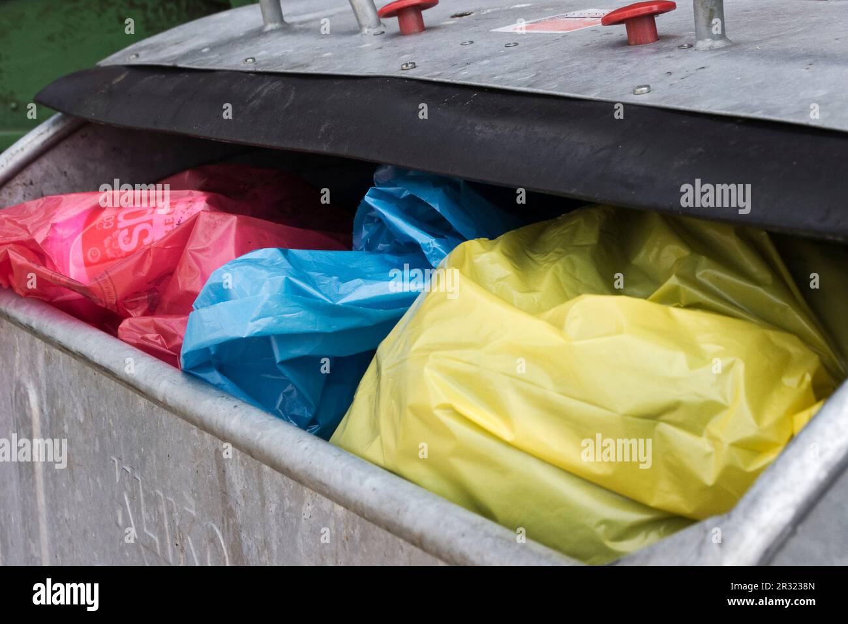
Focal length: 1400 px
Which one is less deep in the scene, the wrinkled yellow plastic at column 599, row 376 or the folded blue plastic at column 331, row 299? the wrinkled yellow plastic
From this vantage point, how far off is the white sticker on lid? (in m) 1.8 meters
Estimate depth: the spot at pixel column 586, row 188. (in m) 1.4 meters
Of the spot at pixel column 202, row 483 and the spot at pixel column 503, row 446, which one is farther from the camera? the spot at pixel column 202, row 483
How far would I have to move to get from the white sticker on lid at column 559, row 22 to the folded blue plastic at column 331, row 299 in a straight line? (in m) 0.5 meters
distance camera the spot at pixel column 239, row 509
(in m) 1.5 meters
